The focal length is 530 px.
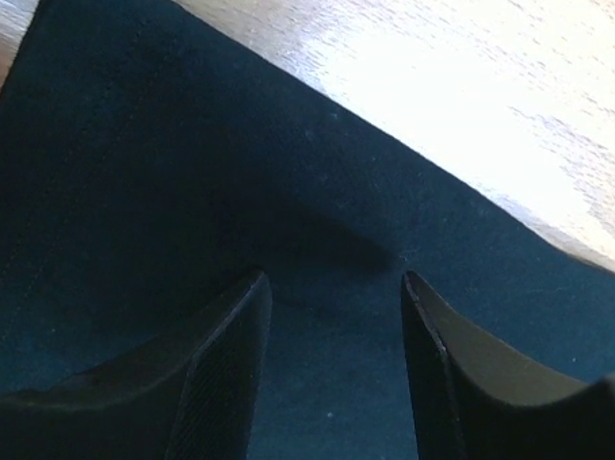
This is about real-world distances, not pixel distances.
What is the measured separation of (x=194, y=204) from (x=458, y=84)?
80mm

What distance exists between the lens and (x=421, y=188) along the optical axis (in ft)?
0.506

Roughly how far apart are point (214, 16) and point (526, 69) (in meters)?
0.089

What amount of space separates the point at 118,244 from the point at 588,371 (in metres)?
0.186

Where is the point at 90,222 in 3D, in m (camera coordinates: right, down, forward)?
(-0.054, -0.002, 0.136)

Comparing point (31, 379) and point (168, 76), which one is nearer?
point (168, 76)

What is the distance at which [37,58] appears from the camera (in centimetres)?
11.8

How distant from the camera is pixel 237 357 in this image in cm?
11.8

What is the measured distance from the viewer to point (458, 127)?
0.496 feet

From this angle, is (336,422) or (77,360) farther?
(336,422)

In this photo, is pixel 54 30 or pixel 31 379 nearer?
pixel 54 30

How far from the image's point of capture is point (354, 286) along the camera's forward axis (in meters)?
0.162

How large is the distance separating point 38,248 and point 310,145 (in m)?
0.072

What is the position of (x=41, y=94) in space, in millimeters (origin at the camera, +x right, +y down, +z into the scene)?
(-59, -30, 121)

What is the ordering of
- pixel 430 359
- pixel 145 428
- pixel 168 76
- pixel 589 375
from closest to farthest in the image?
pixel 145 428
pixel 430 359
pixel 168 76
pixel 589 375

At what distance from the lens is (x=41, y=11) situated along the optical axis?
0.377 ft

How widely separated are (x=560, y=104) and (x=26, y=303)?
0.526ft

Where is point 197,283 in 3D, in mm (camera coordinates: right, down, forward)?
(-30, 15, 150)

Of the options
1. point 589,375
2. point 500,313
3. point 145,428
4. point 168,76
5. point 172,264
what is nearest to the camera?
point 145,428

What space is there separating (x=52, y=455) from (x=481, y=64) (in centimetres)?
13.6

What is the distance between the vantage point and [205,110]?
0.130 m

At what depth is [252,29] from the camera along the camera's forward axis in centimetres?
12.7

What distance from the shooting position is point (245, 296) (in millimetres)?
127
